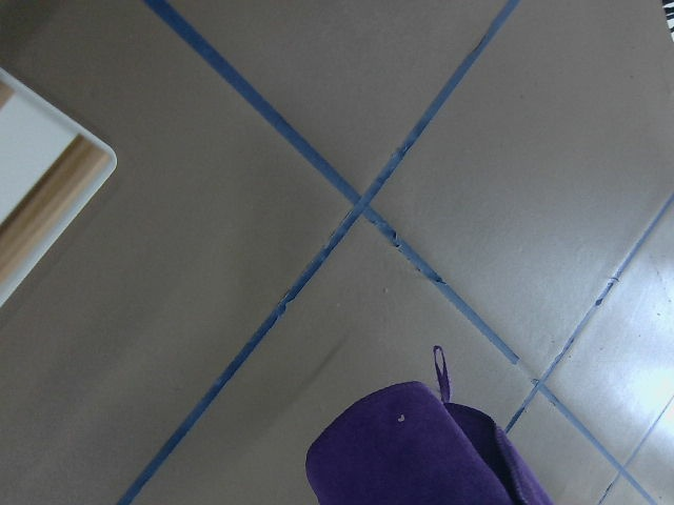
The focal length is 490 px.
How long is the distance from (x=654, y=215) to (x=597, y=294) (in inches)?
5.40

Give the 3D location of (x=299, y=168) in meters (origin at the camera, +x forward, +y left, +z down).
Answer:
(0.372, 0.029, -0.066)

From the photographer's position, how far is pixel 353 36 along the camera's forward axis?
0.36m

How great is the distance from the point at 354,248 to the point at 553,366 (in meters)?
0.38

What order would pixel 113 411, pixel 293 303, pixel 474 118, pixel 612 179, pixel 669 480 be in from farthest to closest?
pixel 669 480 → pixel 612 179 → pixel 474 118 → pixel 293 303 → pixel 113 411

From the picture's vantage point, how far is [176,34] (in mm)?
302

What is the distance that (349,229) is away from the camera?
413 millimetres

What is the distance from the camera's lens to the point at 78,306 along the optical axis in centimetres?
32.1

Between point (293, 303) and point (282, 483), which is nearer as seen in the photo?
point (293, 303)

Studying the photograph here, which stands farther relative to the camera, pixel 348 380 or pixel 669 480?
pixel 669 480

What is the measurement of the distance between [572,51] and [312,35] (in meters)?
0.29

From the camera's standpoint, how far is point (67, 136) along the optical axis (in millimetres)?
286

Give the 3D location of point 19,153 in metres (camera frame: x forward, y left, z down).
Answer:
(0.276, 0.180, -0.058)

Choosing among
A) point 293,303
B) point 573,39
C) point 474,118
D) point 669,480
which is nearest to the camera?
point 293,303

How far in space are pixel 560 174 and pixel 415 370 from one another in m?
0.27

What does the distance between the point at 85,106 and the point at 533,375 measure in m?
0.58

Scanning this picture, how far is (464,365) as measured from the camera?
551 mm

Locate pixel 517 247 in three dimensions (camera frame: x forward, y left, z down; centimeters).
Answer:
(53.4, -19.6, -0.8)

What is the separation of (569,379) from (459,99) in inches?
17.74

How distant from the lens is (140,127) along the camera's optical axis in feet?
1.01

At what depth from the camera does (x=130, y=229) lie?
32.3cm

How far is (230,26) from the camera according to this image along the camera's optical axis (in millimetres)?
317
